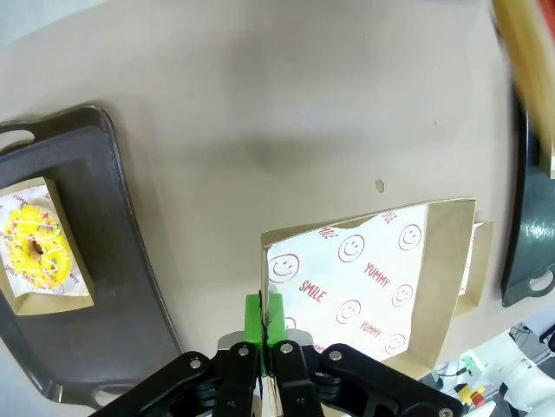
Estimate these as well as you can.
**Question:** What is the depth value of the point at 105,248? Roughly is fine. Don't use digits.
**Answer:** Twelve inches

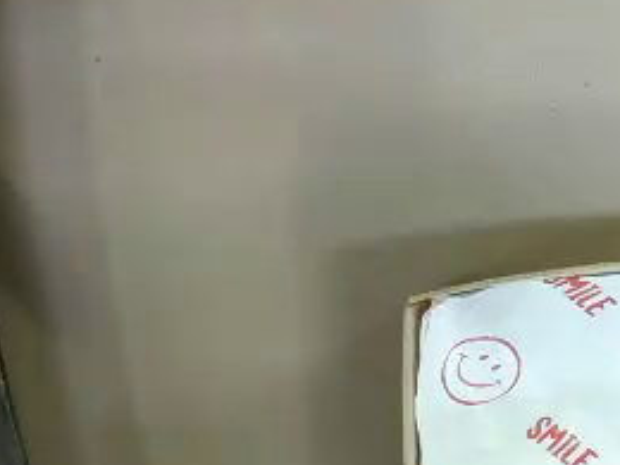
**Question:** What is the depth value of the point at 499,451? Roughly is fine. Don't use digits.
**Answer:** Eight inches

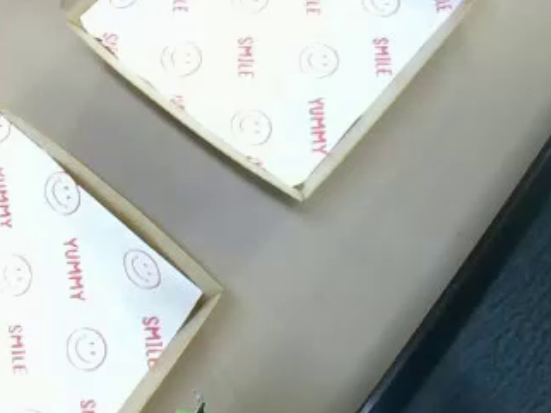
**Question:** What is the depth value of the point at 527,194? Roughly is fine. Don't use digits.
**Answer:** Nine inches

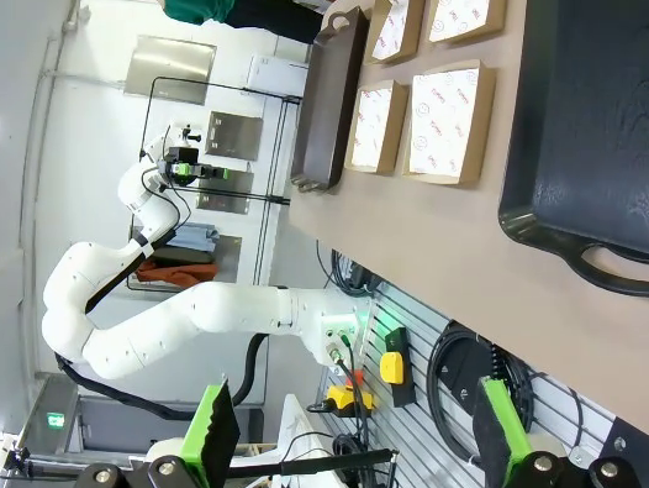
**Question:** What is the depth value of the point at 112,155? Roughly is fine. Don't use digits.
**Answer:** One hundred forty-eight inches

